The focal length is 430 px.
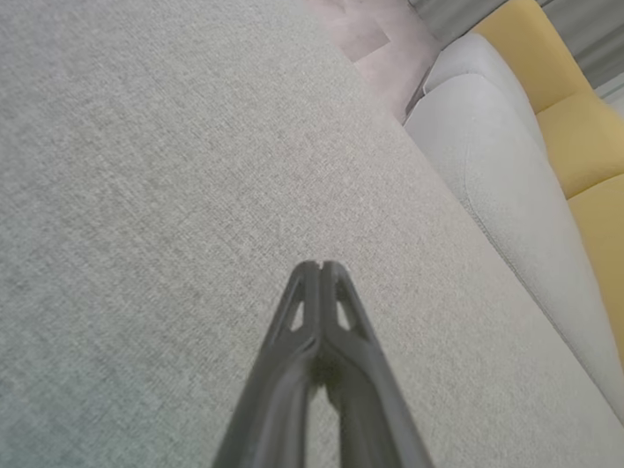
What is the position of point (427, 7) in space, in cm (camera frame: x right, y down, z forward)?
(87.8, -171.9, 327.2)

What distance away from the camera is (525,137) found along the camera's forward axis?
4.146 ft

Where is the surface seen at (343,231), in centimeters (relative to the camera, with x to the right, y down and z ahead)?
(1.6, -0.1, 22.4)

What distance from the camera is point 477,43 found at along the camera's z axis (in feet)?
6.960

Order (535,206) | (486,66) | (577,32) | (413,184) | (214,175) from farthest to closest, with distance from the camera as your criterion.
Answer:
(577,32), (486,66), (535,206), (413,184), (214,175)

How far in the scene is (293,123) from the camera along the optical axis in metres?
0.242

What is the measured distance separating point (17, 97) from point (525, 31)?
111.94 inches

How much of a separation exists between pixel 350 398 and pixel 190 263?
0.098m

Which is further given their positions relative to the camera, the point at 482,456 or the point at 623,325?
the point at 623,325

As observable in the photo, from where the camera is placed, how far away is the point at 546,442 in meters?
0.274

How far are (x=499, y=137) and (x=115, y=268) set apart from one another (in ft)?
3.108

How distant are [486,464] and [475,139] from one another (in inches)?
28.57

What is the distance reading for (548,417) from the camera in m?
0.295

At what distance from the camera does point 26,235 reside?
0.399 ft

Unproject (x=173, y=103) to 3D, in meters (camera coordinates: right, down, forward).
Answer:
(-0.058, -0.055, 0.183)

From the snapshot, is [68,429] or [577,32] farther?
[577,32]

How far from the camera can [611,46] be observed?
301.3 cm

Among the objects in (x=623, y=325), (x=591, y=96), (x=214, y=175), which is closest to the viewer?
(x=214, y=175)

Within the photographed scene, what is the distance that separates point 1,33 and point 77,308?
0.098 meters

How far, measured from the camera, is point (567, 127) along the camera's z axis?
6.844 feet

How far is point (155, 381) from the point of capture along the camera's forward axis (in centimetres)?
12.9

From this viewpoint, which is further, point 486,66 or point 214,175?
point 486,66

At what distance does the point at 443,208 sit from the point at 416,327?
0.157 metres
